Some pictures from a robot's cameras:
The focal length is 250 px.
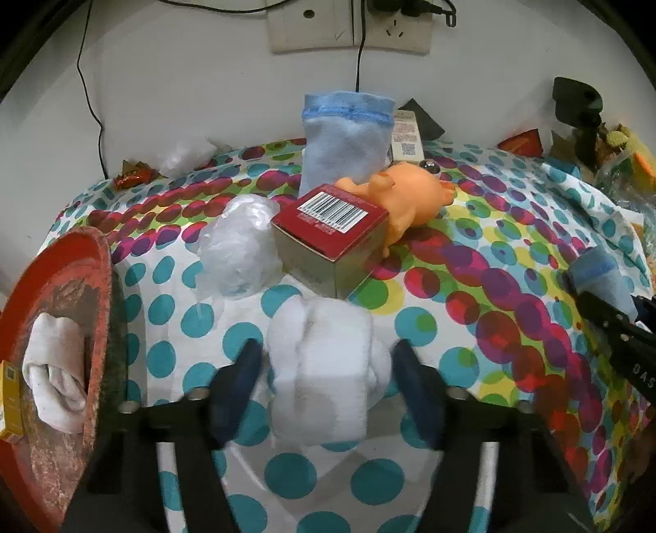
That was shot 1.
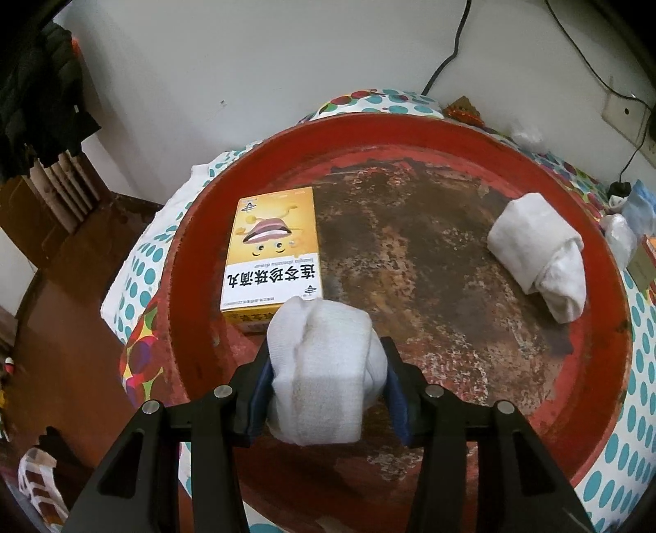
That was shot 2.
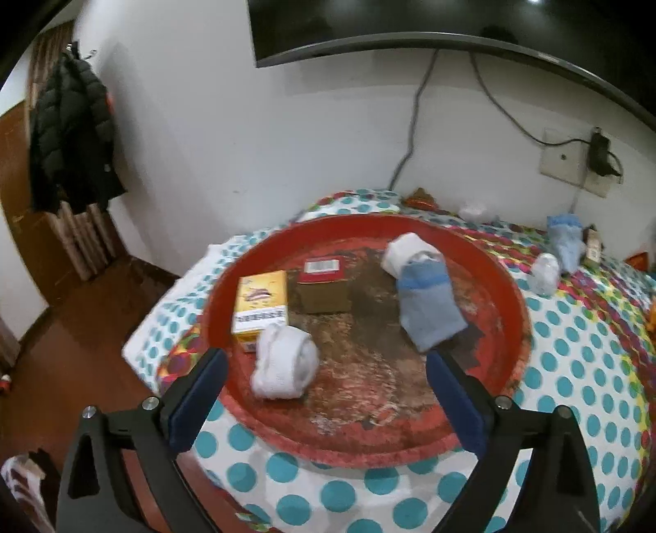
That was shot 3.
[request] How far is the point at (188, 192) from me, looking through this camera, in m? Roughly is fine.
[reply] 0.79 meters
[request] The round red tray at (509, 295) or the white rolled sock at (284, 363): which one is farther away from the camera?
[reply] the round red tray
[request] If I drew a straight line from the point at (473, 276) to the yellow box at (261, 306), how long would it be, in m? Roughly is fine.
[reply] 0.25 meters
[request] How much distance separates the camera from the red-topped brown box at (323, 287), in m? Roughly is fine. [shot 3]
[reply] 0.24 meters
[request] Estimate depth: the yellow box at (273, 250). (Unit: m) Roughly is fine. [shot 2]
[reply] 0.13 meters
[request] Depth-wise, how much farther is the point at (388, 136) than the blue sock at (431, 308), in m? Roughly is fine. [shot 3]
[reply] 0.22 meters
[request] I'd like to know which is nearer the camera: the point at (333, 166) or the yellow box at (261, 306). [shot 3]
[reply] the yellow box at (261, 306)
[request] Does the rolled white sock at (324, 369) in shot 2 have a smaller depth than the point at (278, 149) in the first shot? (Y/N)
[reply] Y
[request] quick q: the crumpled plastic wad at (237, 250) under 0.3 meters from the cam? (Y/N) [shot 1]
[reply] Y
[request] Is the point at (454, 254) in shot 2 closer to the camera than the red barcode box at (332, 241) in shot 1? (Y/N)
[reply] N
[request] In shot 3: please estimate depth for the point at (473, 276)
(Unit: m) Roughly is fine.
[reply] 0.28 meters
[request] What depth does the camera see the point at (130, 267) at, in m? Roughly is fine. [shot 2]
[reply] 0.35 meters
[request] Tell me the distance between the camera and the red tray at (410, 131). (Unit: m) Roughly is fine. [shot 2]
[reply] 0.22 meters
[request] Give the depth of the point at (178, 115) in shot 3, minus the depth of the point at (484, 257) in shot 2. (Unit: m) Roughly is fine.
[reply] 0.43 meters
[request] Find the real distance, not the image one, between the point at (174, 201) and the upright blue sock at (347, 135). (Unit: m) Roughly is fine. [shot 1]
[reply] 0.19 meters
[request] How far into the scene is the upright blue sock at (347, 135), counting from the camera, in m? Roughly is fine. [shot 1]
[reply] 0.14 meters
